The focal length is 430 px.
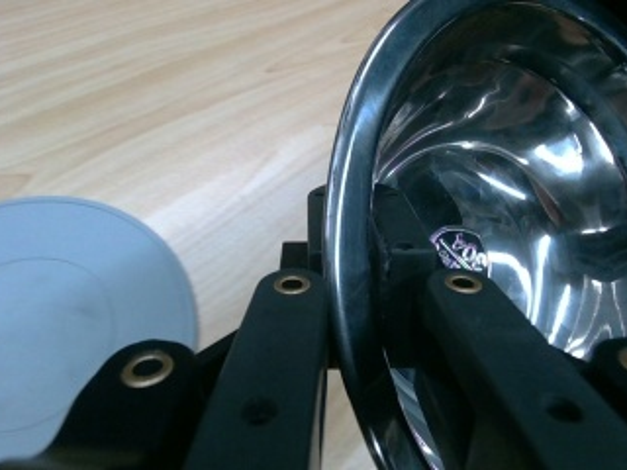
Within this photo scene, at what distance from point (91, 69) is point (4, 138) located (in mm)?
73

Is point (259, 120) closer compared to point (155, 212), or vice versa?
point (155, 212)

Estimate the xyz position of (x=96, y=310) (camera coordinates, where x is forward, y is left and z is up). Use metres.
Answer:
(0.219, 0.111, -0.039)

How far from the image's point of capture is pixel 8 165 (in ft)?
0.822

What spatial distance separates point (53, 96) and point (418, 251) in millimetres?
289

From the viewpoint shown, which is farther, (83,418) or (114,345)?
(114,345)

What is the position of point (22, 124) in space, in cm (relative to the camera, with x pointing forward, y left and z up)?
(26.4, 17.9, 6.8)

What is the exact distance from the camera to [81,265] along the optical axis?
0.751 feet

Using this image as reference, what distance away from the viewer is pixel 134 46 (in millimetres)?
309

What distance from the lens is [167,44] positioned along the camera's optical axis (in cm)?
31.6

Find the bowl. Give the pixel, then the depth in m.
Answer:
(547, 196), 0.141 m

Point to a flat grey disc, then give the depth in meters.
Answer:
(32,324), 0.211 meters

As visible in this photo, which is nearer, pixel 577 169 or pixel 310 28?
pixel 577 169

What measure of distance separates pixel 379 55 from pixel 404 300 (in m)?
0.050

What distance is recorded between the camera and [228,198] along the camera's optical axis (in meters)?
0.266

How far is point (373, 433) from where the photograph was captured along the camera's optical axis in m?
0.074

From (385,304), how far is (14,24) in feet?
1.147

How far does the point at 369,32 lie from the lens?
1.197ft

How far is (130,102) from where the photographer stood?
28.6 cm
